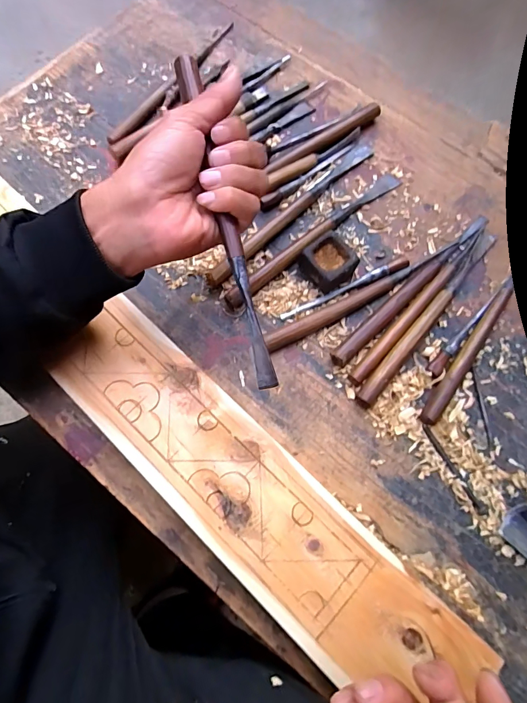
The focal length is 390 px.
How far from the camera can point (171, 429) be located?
1.124 feet

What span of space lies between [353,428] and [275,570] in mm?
141

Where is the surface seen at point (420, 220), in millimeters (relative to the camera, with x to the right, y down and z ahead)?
(181, -151, 453)

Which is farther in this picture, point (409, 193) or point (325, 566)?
point (409, 193)

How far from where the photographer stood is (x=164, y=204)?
0.264 meters

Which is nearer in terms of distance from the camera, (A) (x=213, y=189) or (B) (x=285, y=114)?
(A) (x=213, y=189)

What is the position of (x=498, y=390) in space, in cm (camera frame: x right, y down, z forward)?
(23.5, 3.9, 39.5)

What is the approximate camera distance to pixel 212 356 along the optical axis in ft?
1.296

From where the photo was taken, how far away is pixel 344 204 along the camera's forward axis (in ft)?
1.495

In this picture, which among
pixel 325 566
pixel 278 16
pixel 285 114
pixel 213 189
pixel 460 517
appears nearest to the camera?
pixel 213 189

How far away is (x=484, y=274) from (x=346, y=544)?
0.319m

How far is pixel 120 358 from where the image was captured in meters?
0.361

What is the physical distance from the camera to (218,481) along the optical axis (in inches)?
13.00

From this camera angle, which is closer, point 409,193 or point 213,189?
point 213,189

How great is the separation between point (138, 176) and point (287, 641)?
14.54 inches

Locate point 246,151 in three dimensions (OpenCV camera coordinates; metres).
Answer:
(-0.012, -0.146, 0.288)

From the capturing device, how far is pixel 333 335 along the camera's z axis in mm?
406

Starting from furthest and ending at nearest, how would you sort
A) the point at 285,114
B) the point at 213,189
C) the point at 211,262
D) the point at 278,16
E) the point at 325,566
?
1. the point at 278,16
2. the point at 285,114
3. the point at 211,262
4. the point at 325,566
5. the point at 213,189

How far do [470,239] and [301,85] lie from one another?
29.3 cm

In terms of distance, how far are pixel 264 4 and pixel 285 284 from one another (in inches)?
17.50

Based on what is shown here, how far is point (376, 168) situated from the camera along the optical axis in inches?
18.65

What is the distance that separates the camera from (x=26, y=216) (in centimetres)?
29.0

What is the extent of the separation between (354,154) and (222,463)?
390 millimetres
